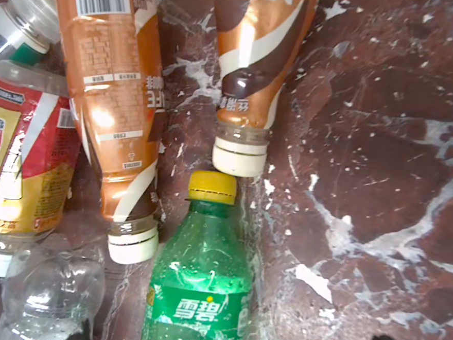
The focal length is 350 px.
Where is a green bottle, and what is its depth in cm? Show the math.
Location: (194, 335)
Opposite edges: (146, 311), (247, 323)
Span in pixels = sqrt((247 - 146)^2 + (323 - 311)^2) = 102 px
True span: about 5.6 cm
Depth = focal length * true span / span in pixels = 350 * 5.6 / 102 = 19.2 cm
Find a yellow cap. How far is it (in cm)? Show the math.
Location: (211, 186)
Opposite edges: (189, 183), (236, 189)
Span in pixels = sqrt((236 - 189)^2 + (189 - 183)^2) = 47 px
True span: about 2.9 cm
Depth = focal length * true span / span in pixels = 350 * 2.9 / 47 = 21.6 cm
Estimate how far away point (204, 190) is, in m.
0.208
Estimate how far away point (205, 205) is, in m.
0.208
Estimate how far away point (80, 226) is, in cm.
26.9
